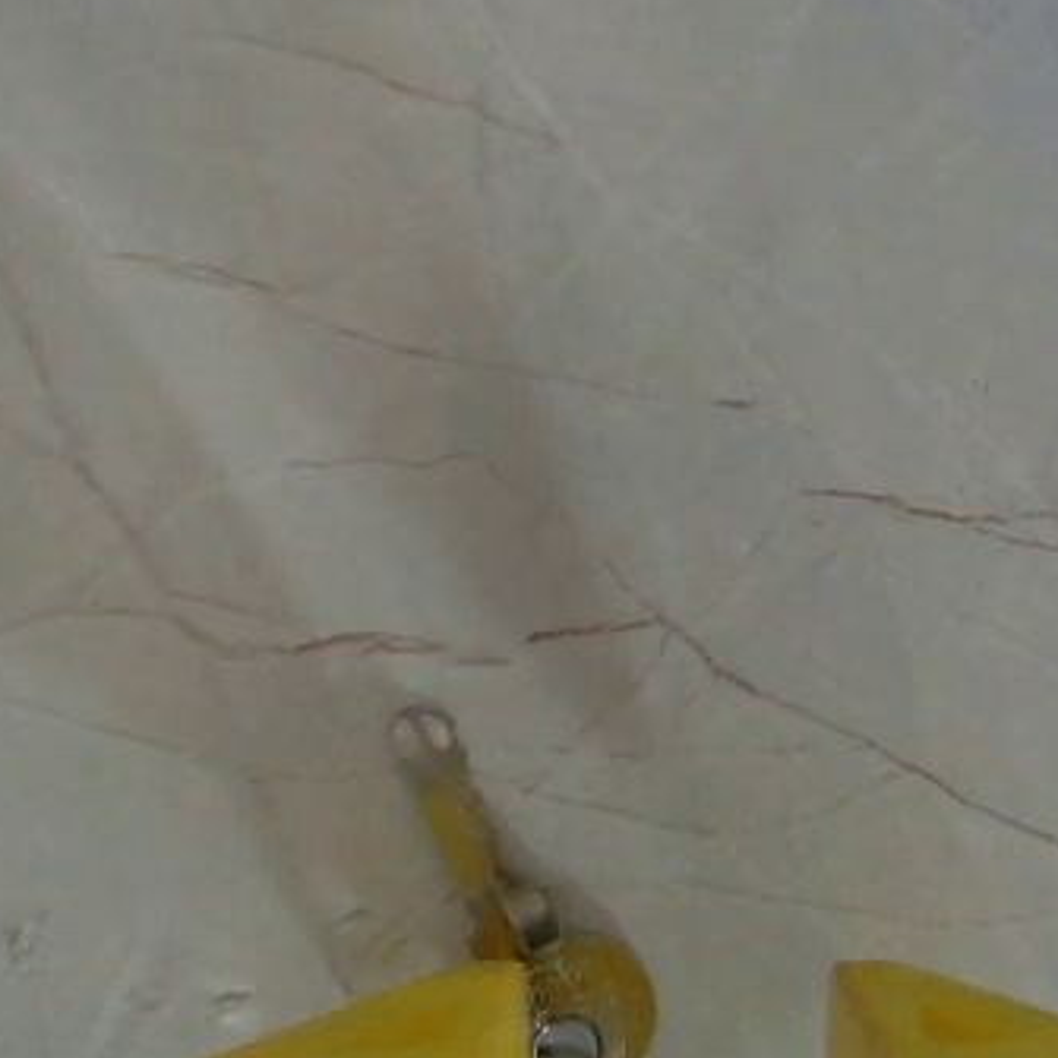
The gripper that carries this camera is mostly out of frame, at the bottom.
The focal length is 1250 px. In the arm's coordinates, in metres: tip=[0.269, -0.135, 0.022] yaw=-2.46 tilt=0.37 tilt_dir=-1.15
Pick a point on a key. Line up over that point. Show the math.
Key: at (468, 854)
Going straight down, the gripper lands at: (668, 989)
Error right in the picture ≈ -0.016 m
Error up in the picture ≈ 0.013 m
Picture right, in the arm's axes = (cos(yaw), sin(yaw)) = (cos(-2.46), sin(-2.46)) = (-0.777, -0.630)
Picture up, in the arm's axes = (-sin(yaw), cos(yaw)) = (0.630, -0.777)
Move = error right × picture right + error up × picture up = -0.016 × (-0.777, -0.630) + 0.013 × (0.630, -0.777) = (0.021, 0.000) m
Target = tip + move = (0.269, -0.135) + (0.021, 0.000) = (0.290, -0.135) m
Length of the move = √(0.021² + 0.000²) = 0.021 m
Lined up before the move (within 0.02 m)? 0.021 ≥ 0.02, so no
